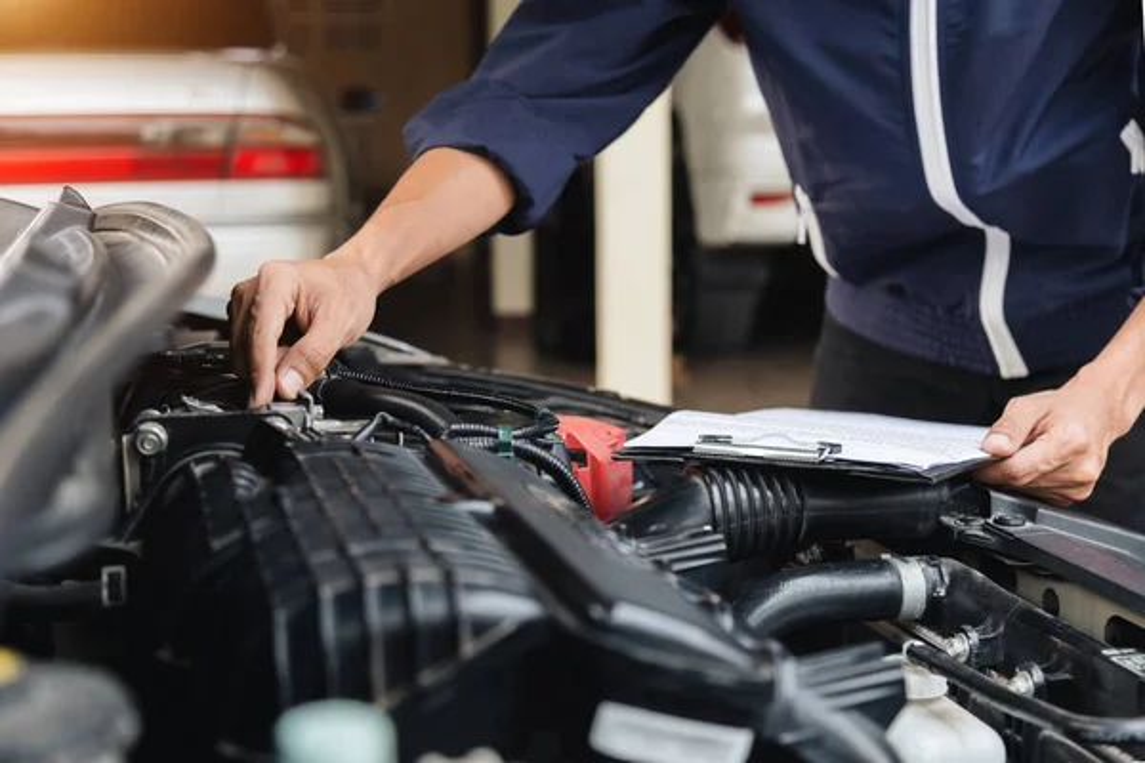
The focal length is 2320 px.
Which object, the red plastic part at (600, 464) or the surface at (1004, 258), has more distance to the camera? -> The surface at (1004, 258).
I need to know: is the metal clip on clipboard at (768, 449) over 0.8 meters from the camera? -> Yep.
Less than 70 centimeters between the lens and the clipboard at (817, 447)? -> Nope.
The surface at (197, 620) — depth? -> 113.6 centimeters.
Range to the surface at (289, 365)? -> 151.0 centimeters.
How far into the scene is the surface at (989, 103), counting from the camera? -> 165.3 centimeters.
